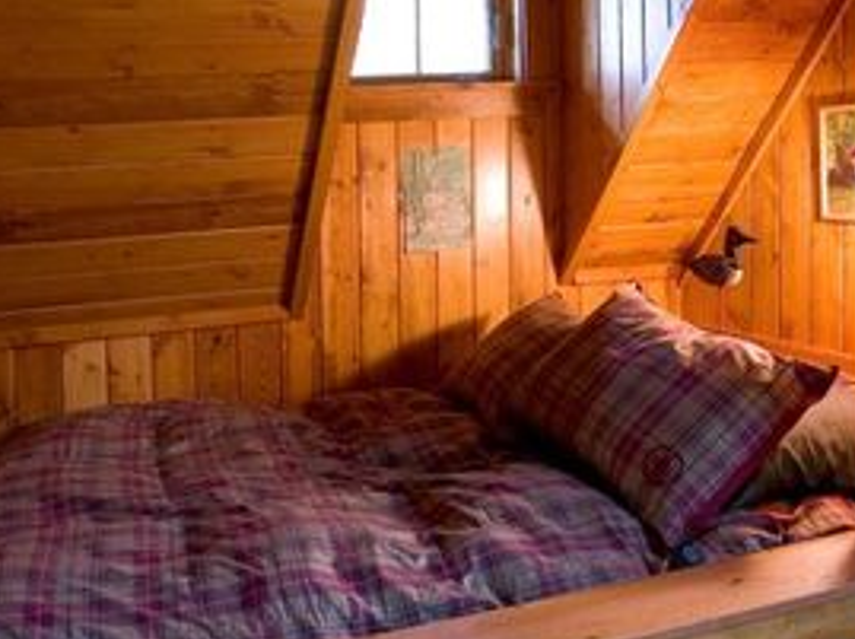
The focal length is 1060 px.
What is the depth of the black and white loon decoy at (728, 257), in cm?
321.1
